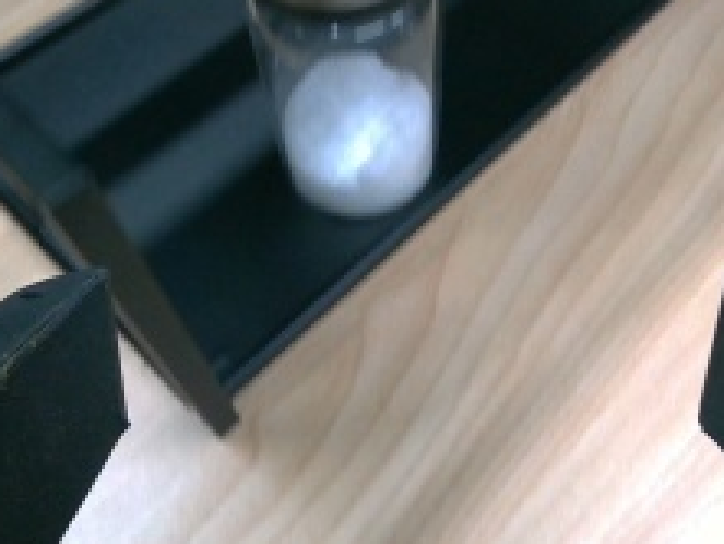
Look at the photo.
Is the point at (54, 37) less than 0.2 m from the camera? no
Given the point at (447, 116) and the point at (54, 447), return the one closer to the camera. point at (54, 447)
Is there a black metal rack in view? yes
